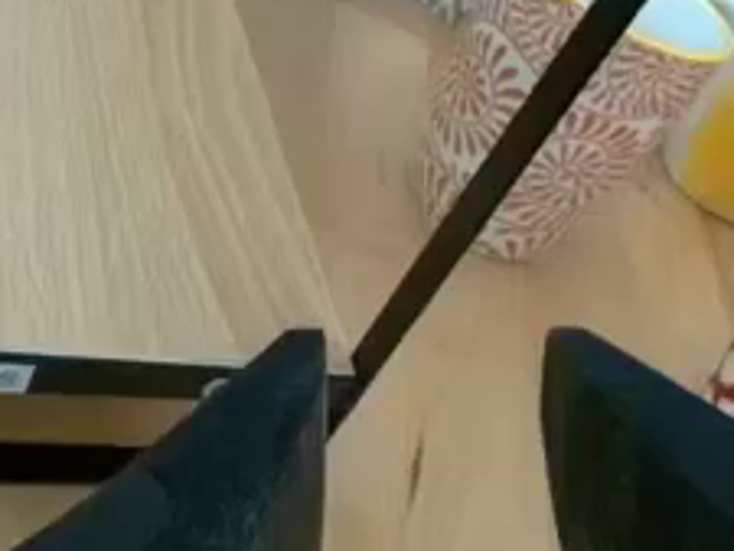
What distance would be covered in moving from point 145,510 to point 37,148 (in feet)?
0.737

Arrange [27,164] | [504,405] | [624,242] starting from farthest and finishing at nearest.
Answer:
1. [624,242]
2. [504,405]
3. [27,164]

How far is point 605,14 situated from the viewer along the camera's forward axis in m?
0.185

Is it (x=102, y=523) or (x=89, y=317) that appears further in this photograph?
(x=89, y=317)

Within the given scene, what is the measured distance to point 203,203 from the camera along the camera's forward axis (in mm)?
288

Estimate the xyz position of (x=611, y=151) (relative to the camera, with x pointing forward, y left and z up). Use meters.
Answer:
(0.371, -0.085, 0.044)

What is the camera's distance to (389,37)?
1.623ft

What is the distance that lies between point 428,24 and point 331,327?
285 mm

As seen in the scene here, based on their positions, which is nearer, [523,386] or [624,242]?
[523,386]

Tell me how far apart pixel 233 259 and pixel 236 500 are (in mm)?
212

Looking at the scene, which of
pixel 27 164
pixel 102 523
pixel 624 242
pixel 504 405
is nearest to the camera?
pixel 102 523

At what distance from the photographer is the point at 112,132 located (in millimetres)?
292

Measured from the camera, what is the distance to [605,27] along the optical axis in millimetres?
186

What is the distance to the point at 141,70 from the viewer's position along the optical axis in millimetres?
316

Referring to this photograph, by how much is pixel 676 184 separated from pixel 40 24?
0.327m

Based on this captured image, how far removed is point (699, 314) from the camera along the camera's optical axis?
17.52 inches

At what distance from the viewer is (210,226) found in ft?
0.928

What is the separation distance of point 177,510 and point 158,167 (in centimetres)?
23.2

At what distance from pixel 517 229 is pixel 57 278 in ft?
0.656

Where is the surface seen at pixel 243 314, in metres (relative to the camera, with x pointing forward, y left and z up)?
(0.266, 0.031, -0.009)

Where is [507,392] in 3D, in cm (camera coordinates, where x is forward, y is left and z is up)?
(35.2, -4.5, -3.8)

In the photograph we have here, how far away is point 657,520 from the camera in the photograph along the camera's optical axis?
0.079 metres
